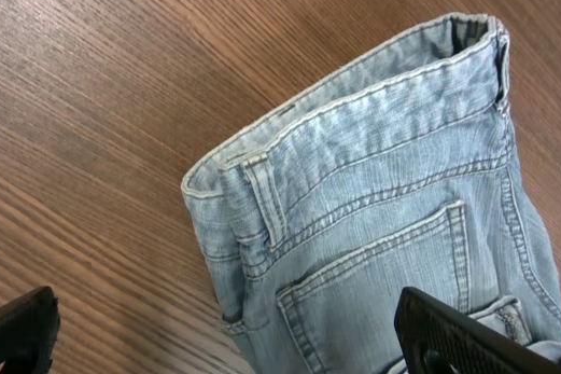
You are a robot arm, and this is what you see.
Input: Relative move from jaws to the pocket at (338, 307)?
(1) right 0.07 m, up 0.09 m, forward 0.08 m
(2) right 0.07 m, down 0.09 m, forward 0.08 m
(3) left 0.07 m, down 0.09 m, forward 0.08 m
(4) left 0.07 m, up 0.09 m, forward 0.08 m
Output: 2
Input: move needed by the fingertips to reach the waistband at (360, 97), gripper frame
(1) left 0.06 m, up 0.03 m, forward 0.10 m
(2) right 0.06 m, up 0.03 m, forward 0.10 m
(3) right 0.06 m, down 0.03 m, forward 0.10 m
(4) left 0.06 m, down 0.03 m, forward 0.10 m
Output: 2
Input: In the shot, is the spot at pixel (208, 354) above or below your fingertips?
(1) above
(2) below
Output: 2
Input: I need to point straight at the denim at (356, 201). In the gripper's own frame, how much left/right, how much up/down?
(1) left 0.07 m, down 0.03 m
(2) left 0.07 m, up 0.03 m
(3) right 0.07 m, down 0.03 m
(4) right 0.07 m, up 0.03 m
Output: 3
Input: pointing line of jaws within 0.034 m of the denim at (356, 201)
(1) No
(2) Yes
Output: 1
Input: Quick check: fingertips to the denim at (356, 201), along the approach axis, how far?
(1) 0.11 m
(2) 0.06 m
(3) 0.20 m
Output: 1
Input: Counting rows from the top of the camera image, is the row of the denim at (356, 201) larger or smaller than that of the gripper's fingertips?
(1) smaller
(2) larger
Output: 1
